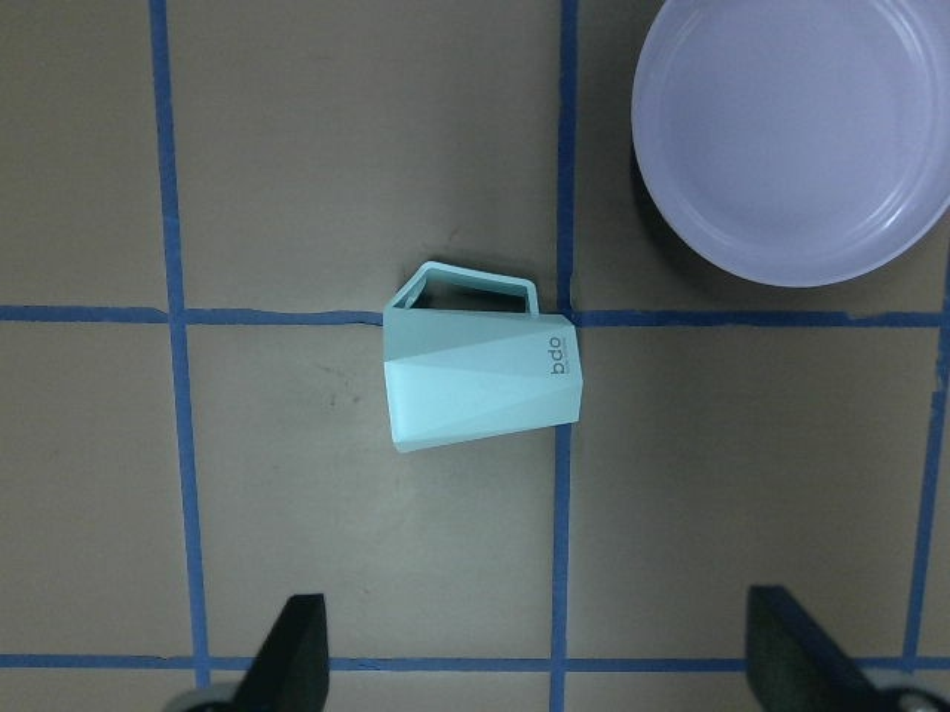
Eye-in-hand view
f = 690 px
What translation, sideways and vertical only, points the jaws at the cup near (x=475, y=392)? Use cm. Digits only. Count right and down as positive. [-1.6, -1.6]
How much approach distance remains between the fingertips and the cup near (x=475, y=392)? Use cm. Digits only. 21.0
